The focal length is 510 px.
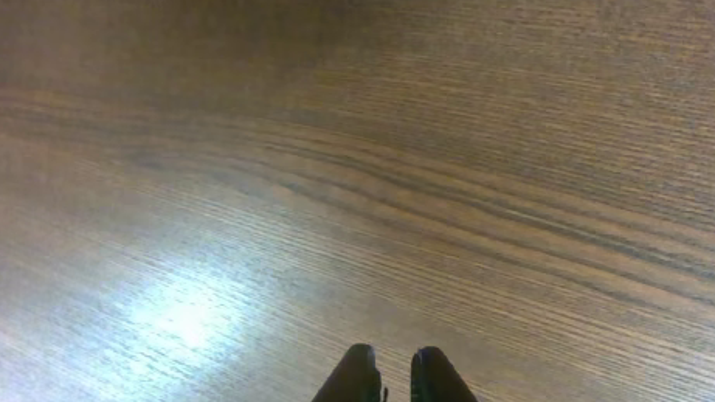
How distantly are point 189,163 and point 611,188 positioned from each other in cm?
23.4

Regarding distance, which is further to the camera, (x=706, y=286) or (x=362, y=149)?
(x=362, y=149)

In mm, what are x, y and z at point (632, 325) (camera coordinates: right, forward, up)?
(115, 204, -52)

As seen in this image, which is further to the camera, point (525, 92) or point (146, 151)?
point (146, 151)

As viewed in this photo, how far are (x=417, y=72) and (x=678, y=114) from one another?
0.369ft

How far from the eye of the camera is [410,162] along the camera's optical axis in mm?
244

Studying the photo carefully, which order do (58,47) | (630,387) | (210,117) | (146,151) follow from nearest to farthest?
(630,387) < (210,117) < (146,151) < (58,47)

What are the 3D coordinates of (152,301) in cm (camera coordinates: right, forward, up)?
(-13.2, 33.7, -6.5)

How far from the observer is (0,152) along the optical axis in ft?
1.313

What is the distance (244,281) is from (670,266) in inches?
8.65

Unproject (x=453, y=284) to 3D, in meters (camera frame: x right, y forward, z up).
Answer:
(0.046, 0.239, -0.040)

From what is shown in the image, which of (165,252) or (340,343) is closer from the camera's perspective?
(340,343)

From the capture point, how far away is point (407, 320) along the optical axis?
25.3 cm

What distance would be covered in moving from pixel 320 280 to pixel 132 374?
0.171 metres

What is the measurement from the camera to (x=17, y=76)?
0.382m

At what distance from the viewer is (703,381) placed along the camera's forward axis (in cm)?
19.3

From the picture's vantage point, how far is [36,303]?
39.7 centimetres

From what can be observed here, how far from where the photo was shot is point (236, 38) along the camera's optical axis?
285mm

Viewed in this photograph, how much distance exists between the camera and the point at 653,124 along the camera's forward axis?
0.632 ft

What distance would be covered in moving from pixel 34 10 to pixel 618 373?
0.428 metres

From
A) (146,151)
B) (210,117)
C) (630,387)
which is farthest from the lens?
(146,151)

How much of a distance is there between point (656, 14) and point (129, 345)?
1.183 ft

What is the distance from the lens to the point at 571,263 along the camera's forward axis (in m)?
0.213
